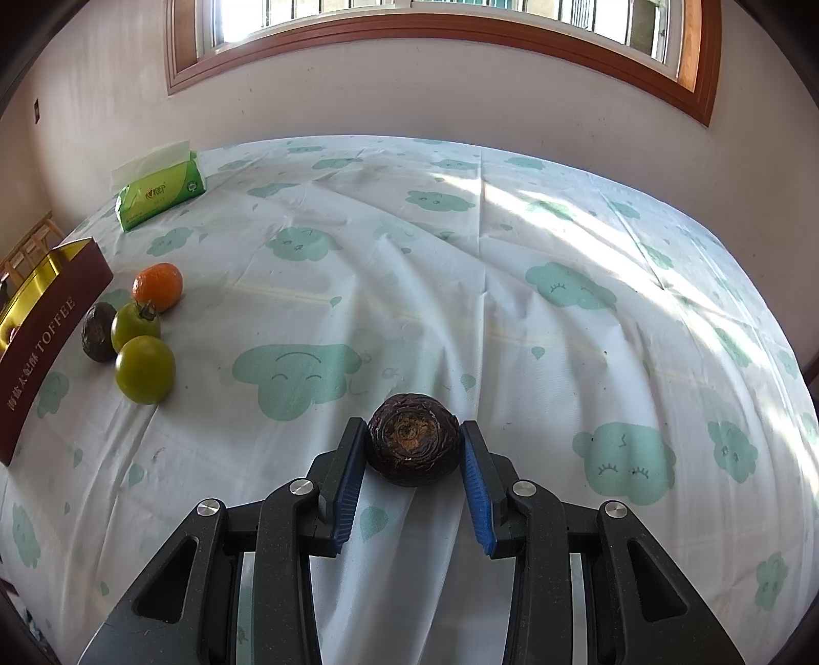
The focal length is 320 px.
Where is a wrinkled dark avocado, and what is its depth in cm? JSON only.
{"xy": [413, 448], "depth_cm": 10.5}
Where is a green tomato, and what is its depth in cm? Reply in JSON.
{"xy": [146, 366], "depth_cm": 11.2}
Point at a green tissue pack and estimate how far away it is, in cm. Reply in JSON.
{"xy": [160, 192], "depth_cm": 27.3}
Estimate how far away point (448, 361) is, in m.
0.153
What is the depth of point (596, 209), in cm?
30.6
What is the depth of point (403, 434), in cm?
10.8
